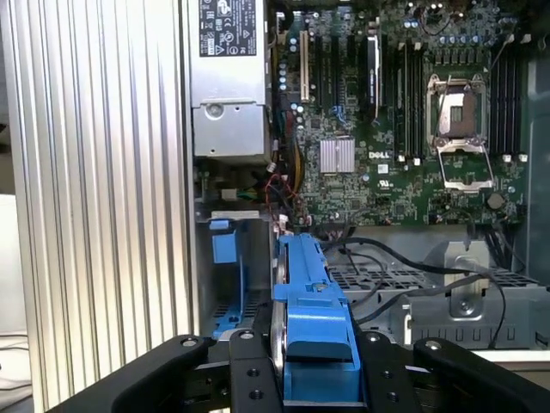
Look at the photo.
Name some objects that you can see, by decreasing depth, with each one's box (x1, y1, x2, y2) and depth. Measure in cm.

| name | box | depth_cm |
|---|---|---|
| black cable | [485, 231, 505, 268] | 46.9 |
| black cable | [503, 229, 514, 270] | 46.7 |
| black cable | [323, 237, 472, 274] | 45.6 |
| black cable | [441, 208, 475, 251] | 45.5 |
| black cable | [343, 206, 372, 238] | 45.4 |
| green motherboard | [273, 2, 529, 225] | 44.0 |
| black cable | [266, 184, 293, 222] | 38.1 |
| black cable | [356, 274, 507, 349] | 33.9 |
| blue plastic drive bracket | [210, 219, 246, 338] | 31.9 |
| silver power supply | [189, 0, 271, 164] | 30.0 |
| blue plastic drive bracket | [273, 234, 362, 402] | 9.5 |

